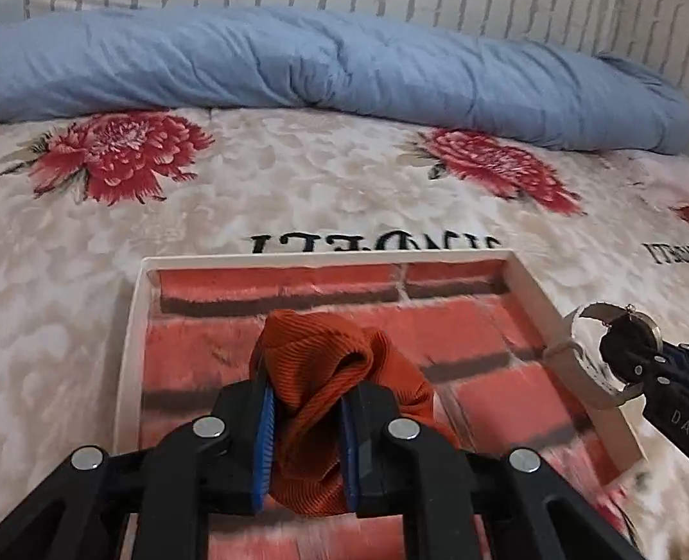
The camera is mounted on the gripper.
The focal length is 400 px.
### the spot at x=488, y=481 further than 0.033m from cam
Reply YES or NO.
YES

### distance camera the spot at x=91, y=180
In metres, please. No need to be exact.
0.38

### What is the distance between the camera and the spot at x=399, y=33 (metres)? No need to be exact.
0.68

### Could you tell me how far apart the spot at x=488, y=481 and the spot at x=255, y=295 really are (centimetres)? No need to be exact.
26

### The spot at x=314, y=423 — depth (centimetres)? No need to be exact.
9

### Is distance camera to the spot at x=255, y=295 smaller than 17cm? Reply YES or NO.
NO

